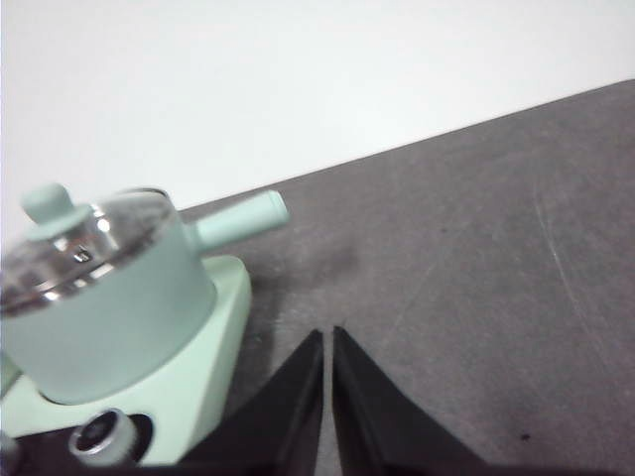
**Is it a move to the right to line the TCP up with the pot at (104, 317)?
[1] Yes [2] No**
[2] No

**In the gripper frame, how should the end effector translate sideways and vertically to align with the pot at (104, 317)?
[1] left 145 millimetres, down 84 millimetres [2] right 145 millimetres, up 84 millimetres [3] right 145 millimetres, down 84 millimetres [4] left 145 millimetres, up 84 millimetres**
[1] left 145 millimetres, down 84 millimetres

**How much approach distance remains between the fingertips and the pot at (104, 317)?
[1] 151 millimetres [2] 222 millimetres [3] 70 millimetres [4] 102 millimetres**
[1] 151 millimetres

